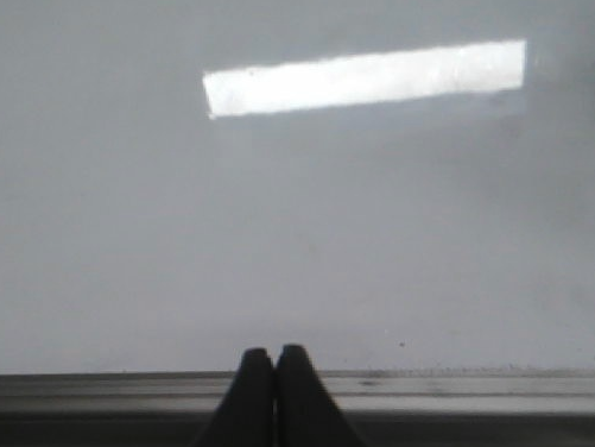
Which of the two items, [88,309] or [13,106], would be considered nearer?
[88,309]

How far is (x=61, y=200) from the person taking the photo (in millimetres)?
291

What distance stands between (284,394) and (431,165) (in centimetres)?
20.9

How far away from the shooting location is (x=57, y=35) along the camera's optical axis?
1.035 feet

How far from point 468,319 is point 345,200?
0.255ft

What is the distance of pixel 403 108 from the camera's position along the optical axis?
291 millimetres

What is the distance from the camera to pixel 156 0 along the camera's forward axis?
316 mm

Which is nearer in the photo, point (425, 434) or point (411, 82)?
point (425, 434)

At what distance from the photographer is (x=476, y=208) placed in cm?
27.5

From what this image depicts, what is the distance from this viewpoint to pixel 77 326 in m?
0.274

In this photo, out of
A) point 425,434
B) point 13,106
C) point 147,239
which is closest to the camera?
point 425,434

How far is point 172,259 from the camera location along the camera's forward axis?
279mm

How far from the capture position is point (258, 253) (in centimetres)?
27.7

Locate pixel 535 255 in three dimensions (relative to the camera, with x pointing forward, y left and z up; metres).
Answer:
(0.267, -0.107, -0.014)

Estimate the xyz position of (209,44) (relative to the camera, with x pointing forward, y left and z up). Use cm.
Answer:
(30.7, 4.6, 9.4)

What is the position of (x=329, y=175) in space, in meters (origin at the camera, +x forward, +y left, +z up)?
(0.285, -0.016, 0.023)

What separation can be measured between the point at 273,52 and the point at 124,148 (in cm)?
9.2

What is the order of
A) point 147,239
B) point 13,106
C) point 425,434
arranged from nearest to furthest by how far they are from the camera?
point 425,434
point 147,239
point 13,106

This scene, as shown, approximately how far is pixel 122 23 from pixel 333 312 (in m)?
0.191

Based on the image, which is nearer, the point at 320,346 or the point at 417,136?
the point at 320,346

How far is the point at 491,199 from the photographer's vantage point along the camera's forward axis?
0.904 feet

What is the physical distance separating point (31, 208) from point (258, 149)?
0.119 metres

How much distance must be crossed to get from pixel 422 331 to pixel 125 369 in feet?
0.452
